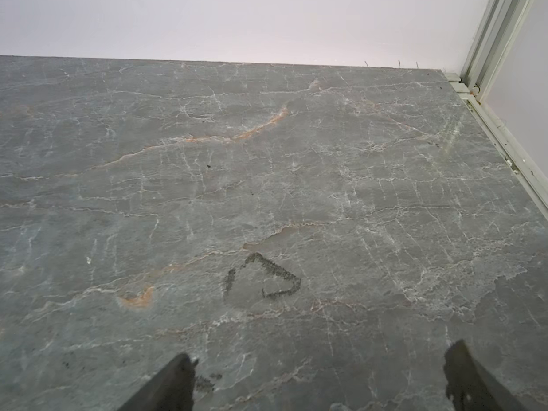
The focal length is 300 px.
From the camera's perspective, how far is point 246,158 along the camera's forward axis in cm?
27.4

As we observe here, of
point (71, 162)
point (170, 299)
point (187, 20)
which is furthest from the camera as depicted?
point (187, 20)

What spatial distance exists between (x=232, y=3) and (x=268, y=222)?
0.908 ft

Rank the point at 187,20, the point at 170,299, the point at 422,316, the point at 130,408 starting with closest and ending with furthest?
the point at 130,408 → the point at 422,316 → the point at 170,299 → the point at 187,20

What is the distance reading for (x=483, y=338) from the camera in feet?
0.530

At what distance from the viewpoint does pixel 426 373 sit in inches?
6.05

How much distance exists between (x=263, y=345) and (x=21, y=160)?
25.5cm

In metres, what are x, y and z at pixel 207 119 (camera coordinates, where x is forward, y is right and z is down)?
(0.314, -0.063, -0.081)

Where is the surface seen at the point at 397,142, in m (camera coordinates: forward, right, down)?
(0.279, 0.124, -0.059)

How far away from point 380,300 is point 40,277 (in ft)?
0.698

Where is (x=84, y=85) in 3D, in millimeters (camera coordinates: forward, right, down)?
(363, -202, -123)

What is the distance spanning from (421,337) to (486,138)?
0.731 feet

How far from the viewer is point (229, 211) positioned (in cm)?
23.6

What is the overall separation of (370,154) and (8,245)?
27.6 cm

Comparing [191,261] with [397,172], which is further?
[397,172]

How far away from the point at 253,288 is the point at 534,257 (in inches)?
7.95

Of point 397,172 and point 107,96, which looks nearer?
point 397,172

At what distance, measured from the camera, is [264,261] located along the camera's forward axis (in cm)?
20.6

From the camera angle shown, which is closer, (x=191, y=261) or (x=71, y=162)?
(x=191, y=261)

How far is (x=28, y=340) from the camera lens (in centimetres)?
18.8

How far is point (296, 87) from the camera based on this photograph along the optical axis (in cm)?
35.1

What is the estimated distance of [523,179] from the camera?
0.245 metres

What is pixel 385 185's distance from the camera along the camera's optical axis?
243 millimetres
